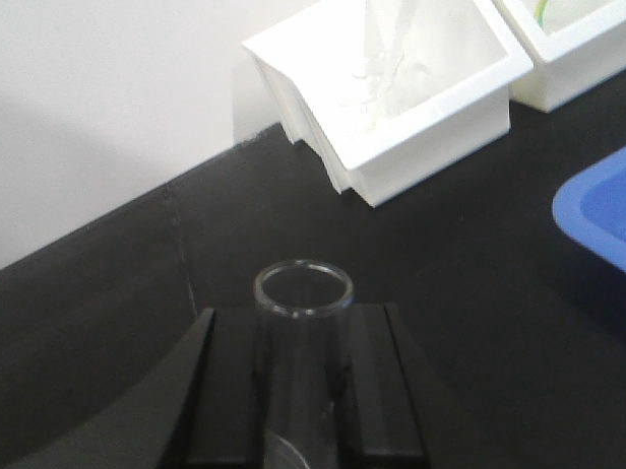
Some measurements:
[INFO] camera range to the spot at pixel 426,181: 401 millimeters
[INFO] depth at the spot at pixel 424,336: 289 millimeters
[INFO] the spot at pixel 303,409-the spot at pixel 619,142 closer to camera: The spot at pixel 303,409
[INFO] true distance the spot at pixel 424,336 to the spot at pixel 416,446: 223 millimeters
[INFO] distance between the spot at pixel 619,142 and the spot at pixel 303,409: 342 millimeters
